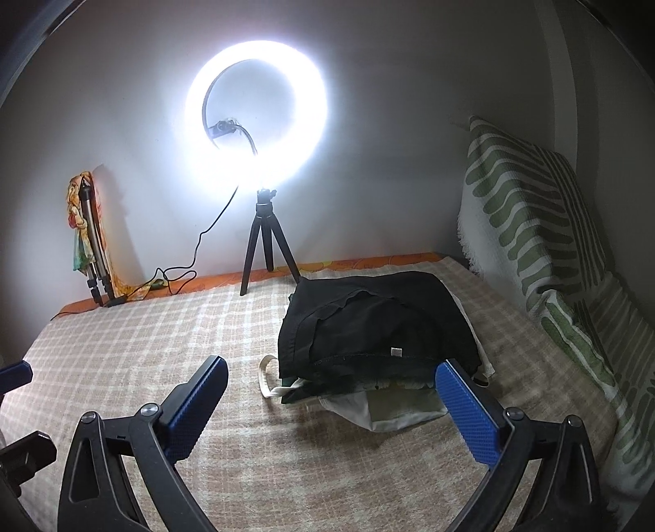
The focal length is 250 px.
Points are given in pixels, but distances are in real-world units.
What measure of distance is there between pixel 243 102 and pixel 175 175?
8.18 inches

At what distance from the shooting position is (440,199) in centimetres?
59.5

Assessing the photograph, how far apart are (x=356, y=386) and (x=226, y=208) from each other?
453mm

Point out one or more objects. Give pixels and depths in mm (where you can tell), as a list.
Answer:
- black garment [377,327]: 249 mm
- green-striped pillow [532,229]

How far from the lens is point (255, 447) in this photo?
22.2cm

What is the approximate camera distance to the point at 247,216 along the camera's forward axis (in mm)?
519

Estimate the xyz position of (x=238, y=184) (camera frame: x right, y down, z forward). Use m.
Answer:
(-0.190, -0.204, 0.472)

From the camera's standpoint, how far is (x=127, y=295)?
0.484m

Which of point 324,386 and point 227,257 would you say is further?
point 227,257

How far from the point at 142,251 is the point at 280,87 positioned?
482 mm

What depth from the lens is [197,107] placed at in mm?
337

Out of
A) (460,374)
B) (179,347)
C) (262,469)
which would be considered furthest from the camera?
(179,347)

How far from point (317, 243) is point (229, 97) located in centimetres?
38.1

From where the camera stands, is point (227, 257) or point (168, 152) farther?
point (227, 257)

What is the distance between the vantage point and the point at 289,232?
0.550m

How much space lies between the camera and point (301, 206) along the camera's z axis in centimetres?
52.8

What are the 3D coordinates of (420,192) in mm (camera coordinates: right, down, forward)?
(226, -228, 577)

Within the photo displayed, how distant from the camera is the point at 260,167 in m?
0.443
